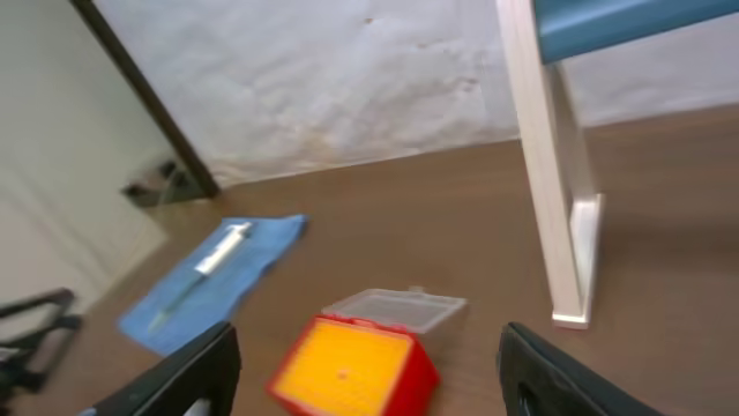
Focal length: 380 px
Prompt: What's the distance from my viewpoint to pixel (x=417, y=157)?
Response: 70.7 centimetres

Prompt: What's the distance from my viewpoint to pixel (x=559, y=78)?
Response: 29.5 centimetres

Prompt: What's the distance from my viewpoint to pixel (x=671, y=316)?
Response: 29.0 centimetres

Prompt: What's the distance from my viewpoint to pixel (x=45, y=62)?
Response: 149.2 centimetres

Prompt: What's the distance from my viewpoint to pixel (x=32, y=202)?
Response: 146.9 centimetres

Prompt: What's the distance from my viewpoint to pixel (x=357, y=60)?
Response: 65.1 centimetres

